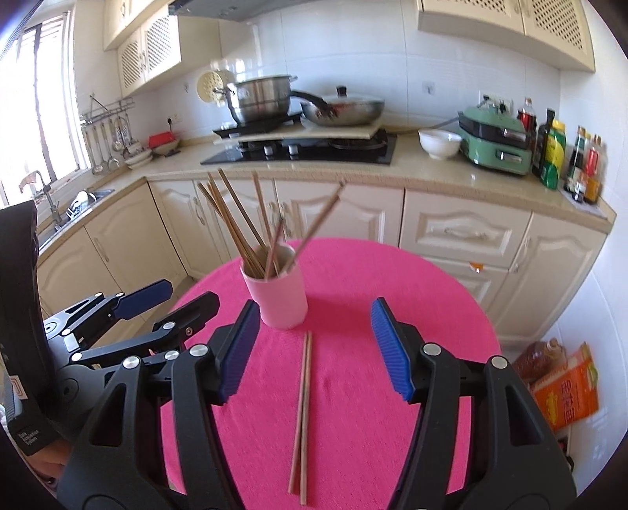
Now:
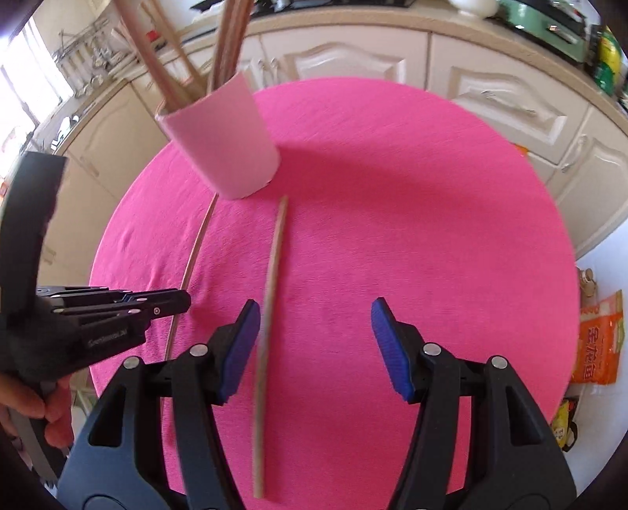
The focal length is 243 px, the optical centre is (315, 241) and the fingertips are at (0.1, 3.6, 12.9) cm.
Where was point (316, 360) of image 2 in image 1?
[341, 419]
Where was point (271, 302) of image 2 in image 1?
[309, 388]
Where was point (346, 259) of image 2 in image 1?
[356, 362]
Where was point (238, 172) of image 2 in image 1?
[285, 311]
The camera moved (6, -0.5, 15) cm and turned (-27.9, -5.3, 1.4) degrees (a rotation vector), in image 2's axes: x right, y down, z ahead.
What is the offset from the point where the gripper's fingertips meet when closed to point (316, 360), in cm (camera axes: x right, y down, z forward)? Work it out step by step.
In image 1: (341, 419)
Lens distortion: too large to triangulate
Depth by eye ≈ 14.6 cm
Right of the camera ≈ 0.0 cm
Down from the camera ≈ 7.9 cm
From the fingertips = (right, down, depth) − fingertips = (0.0, 7.9, 14.6) − (0.1, 3.6, 12.9) = (-0.1, 4.3, 1.7) cm
If I closed now, would that point be between the fingertips? no
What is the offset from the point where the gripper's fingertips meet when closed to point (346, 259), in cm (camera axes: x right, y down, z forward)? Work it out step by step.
In image 1: (356, 362)
Lens distortion: too large to triangulate
Depth by eye ≈ 17.5 cm
Right of the camera = (x − centre x) × depth / focal length = (346 − 315) × 17.5 / 243 = 2.2 cm
Down from the camera = (y − centre y) × depth / focal length = (259 − 241) × 17.5 / 243 = 1.3 cm
From the fingertips = (right, down, depth) − fingertips = (2.2, 1.3, 17.5) − (0.1, 3.6, 12.9) = (2.1, -2.3, 4.6) cm
If I closed now, would that point be between the fingertips? no
